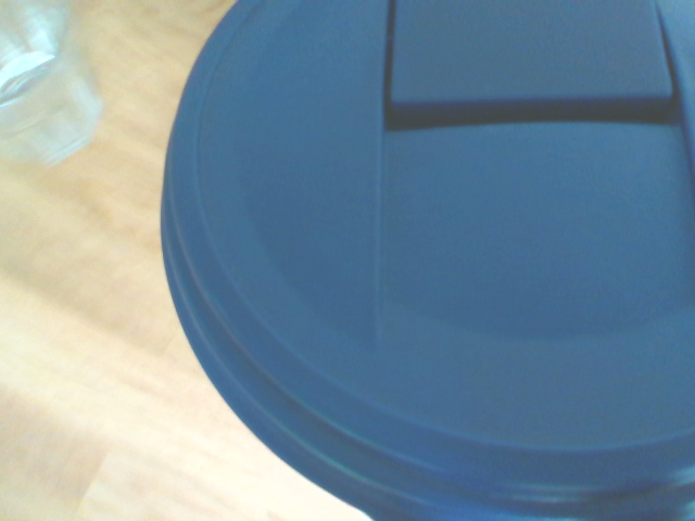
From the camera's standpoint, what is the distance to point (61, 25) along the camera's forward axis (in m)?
0.416

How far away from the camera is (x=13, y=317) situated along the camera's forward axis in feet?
1.332

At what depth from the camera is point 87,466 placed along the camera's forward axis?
40.7 cm

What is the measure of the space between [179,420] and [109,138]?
18.4 centimetres

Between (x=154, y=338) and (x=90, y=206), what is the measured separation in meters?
0.092

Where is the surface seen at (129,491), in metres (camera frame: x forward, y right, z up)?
(0.409, -0.135, -0.146)

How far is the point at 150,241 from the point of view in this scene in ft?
1.381

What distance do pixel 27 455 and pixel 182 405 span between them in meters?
0.095

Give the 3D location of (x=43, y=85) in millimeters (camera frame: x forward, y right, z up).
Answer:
(412, -189, 105)

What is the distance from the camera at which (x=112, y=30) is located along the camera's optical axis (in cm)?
42.2

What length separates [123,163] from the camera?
16.54 inches

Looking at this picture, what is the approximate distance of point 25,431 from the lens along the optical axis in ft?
1.323

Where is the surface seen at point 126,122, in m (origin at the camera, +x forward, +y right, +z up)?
(0.422, -0.141, 0.084)

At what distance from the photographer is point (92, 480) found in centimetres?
40.7

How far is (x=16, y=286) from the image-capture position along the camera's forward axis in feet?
1.336

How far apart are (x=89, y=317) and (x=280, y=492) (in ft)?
0.534

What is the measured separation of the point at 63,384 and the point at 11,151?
14.7 centimetres

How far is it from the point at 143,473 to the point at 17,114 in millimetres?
235
